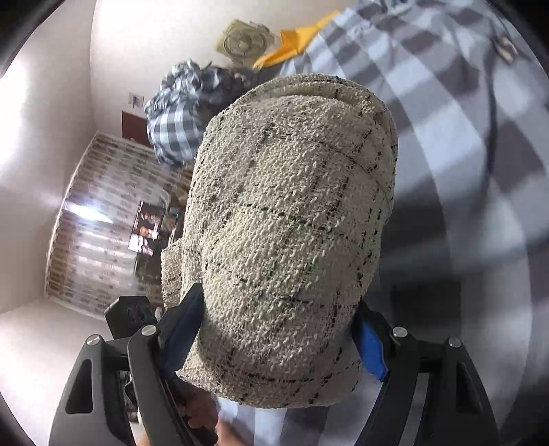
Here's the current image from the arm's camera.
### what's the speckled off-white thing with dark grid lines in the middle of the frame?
It's a bundled piece of fabric, possibly a garment, held up by the gripper.

### What's the z-distance of the garment at [284, 240] from the camera? Tell me briefly.
Roughly 80 millimetres from the viewpoint.

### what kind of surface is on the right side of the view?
It looks like a bed or similar surface covered with a grey and white checked sheet.

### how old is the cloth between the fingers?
can't tell from the photo

### Give me the direct distance from the point at [377, 84] to the garment at [284, 240]. Answer in a sentence.
The distance is about 282 millimetres.

### The point at [279, 190] closer than the point at [127, 378]?
Yes

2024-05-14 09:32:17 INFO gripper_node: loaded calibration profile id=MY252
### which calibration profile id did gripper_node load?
It loaded calibration profile MY252.

### I'm wondering how far the point at [163, 133] is from the point at [279, 190]. Answer in a sentence.
They're about 1485 millimetres apart.

